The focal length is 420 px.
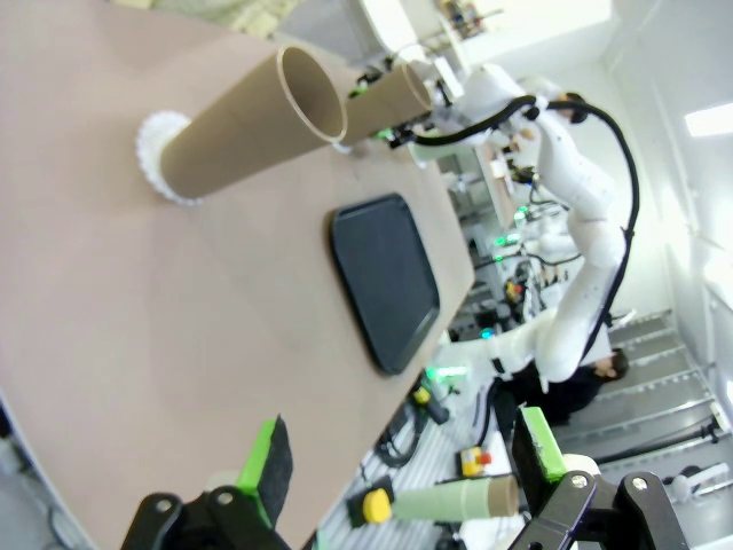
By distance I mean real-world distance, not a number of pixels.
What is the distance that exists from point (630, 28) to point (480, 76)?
13.425ft

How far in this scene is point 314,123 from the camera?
1.117 feet

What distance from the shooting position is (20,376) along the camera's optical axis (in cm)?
19.7

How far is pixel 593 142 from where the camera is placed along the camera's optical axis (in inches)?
163.96

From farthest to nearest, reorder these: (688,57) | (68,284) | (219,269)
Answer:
1. (688,57)
2. (219,269)
3. (68,284)

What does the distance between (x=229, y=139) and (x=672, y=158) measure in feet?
14.897

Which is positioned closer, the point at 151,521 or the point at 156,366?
the point at 151,521

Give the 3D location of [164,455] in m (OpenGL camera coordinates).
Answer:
(-0.156, -0.135, -0.278)

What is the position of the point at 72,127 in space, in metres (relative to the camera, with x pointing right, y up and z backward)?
(-0.240, 0.126, -0.264)

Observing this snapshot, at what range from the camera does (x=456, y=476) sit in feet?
3.643

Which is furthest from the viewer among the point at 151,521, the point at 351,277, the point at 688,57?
the point at 688,57

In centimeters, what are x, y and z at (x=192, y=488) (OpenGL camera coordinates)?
(-14.1, -16.8, -29.0)

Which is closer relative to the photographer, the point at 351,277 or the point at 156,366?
the point at 156,366

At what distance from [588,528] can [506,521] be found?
1.442 m

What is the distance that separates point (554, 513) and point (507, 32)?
426.0cm

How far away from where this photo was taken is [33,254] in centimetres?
22.4

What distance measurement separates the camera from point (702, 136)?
8.585ft

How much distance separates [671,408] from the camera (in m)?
3.291

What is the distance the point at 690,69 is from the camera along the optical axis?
240.8cm

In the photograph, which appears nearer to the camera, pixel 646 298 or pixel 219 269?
pixel 219 269

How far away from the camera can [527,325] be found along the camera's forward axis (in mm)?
1062

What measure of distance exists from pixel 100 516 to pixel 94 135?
0.297 metres

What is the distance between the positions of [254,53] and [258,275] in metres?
0.335
